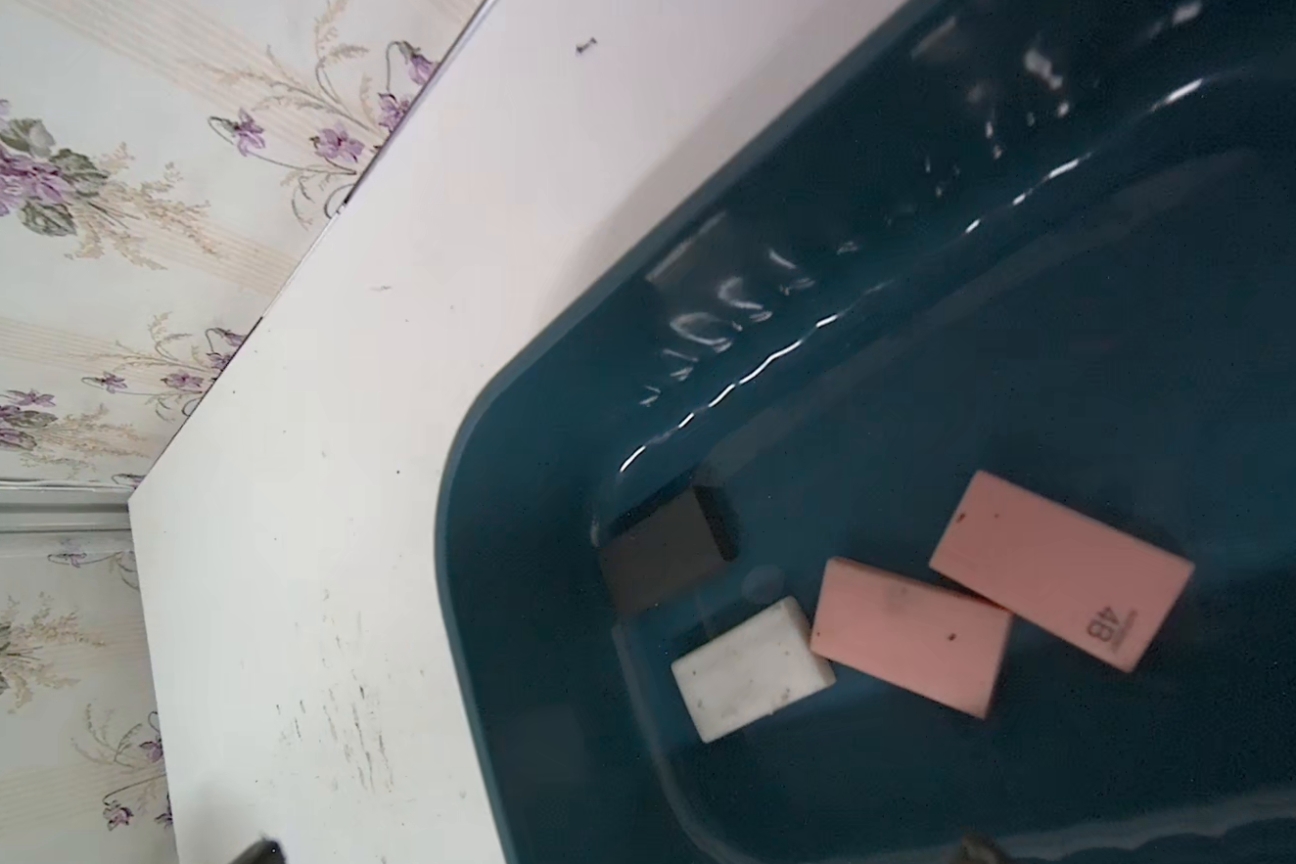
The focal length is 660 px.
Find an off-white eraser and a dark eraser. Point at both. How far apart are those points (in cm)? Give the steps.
Off-white eraser: pixel (759, 665), depth: about 19.0 cm
Dark eraser: pixel (673, 547), depth: about 20.9 cm
Offset in the image plane: about 3.8 cm
Depth offset = 20.9 - 19.0 = 1.9 cm
Total distance = sqrt(offset in the image plane^2 + depth offset^2) = sqrt(3.8^2 + 1.9^2) = 4.2 cm
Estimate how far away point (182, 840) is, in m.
0.48
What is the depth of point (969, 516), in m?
0.16
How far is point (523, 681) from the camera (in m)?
0.20
